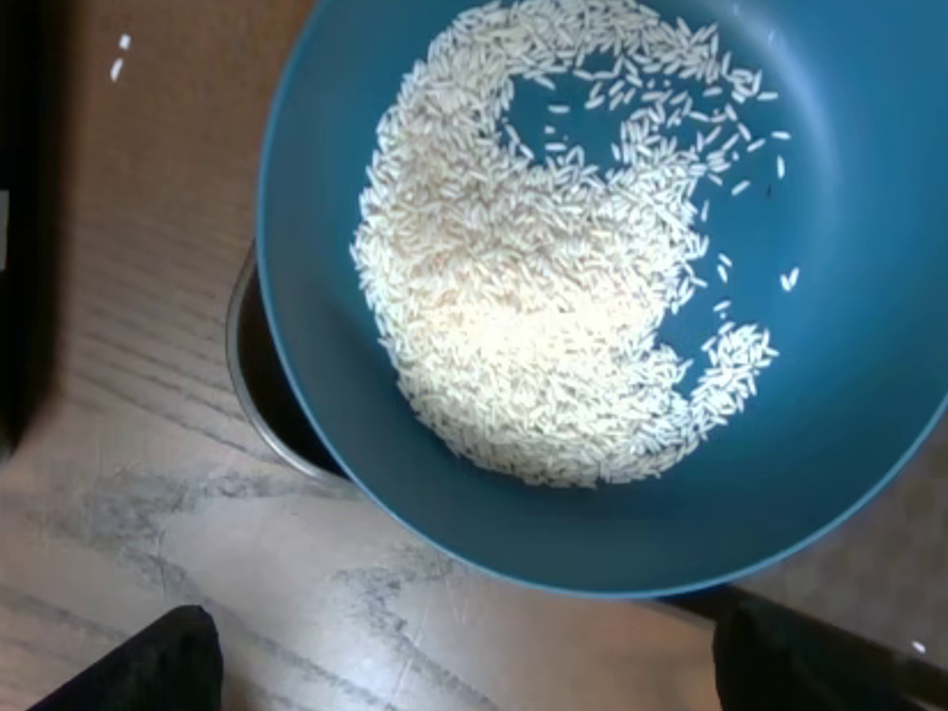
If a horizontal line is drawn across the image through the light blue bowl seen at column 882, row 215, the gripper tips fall below it.
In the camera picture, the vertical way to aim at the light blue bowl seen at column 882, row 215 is up.
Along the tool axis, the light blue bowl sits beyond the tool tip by 156 mm.
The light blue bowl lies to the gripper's right.
